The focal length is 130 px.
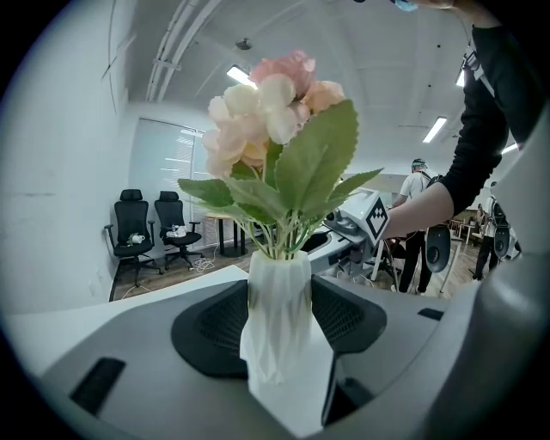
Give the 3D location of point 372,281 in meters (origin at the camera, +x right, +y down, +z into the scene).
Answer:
(1.335, 0.903, 1.458)

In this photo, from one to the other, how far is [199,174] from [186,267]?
170.7 cm

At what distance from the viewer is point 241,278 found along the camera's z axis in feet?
1.27

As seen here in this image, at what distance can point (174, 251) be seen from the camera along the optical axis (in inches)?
72.90

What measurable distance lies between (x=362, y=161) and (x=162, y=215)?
5495 mm

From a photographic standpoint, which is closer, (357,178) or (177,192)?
(357,178)

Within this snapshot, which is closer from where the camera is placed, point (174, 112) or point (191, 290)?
point (191, 290)

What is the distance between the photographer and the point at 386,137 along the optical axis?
9.933 feet

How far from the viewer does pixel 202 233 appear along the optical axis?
2442 millimetres

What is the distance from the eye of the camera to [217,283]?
13.60 inches

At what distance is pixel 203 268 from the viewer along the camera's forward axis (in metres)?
1.71

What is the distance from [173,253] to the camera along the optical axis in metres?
1.84

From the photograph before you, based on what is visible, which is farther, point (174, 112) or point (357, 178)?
point (174, 112)

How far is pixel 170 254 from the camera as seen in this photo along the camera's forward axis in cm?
179.9

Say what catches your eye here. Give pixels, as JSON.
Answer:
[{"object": "vase", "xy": [278, 317]}]

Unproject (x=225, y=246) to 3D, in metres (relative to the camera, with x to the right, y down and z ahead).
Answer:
(-1.099, 0.640, 2.669)

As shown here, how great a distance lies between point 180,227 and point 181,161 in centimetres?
117.3

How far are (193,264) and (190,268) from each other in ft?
0.51
